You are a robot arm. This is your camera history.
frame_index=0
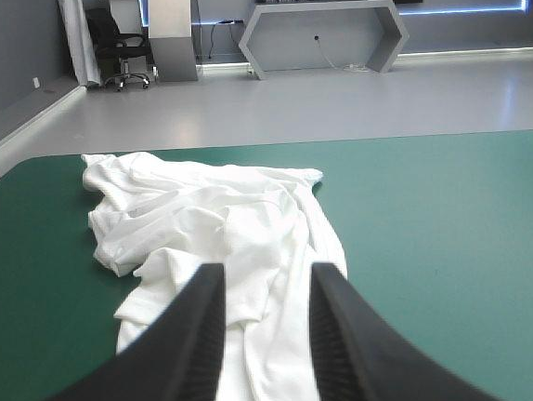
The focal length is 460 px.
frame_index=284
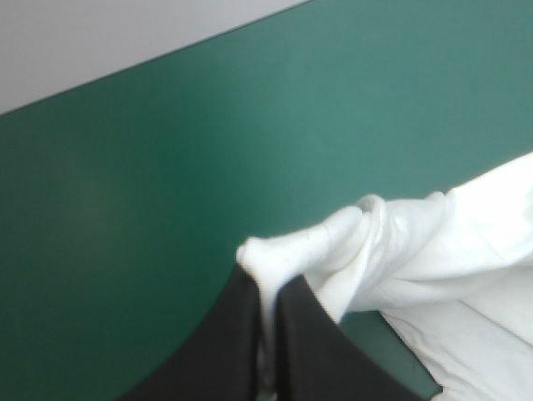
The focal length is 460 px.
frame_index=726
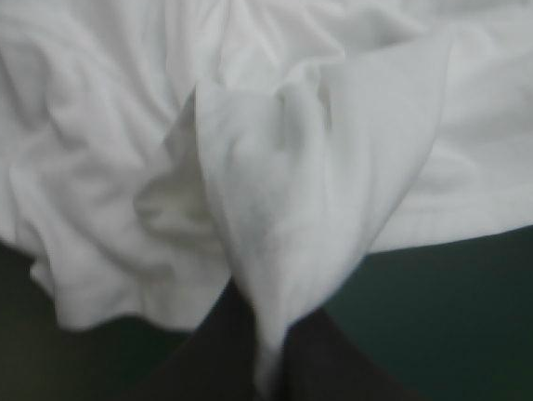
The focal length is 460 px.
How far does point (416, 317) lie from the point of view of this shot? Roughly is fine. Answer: 28 cm
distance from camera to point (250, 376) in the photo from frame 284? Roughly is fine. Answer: 8 cm
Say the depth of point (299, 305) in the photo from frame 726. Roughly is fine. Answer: 9 cm
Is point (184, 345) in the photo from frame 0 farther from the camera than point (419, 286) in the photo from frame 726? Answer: no
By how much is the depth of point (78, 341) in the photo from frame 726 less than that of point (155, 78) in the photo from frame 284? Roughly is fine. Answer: 23 cm
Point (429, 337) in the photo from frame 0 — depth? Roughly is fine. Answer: 32 cm
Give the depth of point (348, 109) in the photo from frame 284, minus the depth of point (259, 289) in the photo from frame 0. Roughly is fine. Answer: 8 cm
